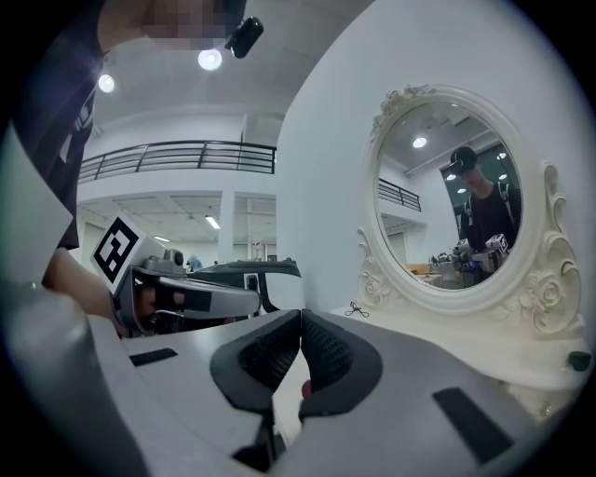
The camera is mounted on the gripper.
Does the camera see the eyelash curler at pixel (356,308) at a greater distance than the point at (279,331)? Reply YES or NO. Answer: YES
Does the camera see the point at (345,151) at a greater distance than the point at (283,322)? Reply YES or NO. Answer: YES
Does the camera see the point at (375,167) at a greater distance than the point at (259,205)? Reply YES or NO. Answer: NO
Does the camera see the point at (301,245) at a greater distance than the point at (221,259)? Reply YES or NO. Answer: NO
